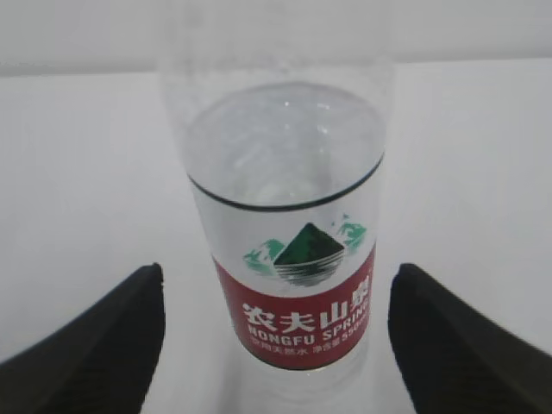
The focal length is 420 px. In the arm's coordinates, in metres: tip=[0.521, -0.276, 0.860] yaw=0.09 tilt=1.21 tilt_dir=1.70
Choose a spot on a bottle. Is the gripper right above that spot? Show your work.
Bottle: pixel (289, 250)
Going straight down, the gripper lands at: (277, 301)
Gap right in the image ≈ 0.005 m
Gap up in the image ≈ 0.004 m
Image right, in the arm's axes = (cos(yaw), sin(yaw)) = (cos(0.09), sin(0.09)) = (0.996, 0.090)
Image up, in the arm's axes = (-sin(yaw), cos(yaw)) = (-0.090, 0.996)
Move = gap right * image right + gap up * image up = 0.005 * (0.996, 0.090) + 0.004 * (-0.090, 0.996) = (0.005, 0.004) m
Goal = tip + move = (0.521, -0.276) + (0.005, 0.004) = (0.526, -0.272) m
Length of the move = sqrt(0.005^2 + 0.004^2) = 0.006 m
Lined up (within 0.02 m)? 0.006 < 0.02, so yes
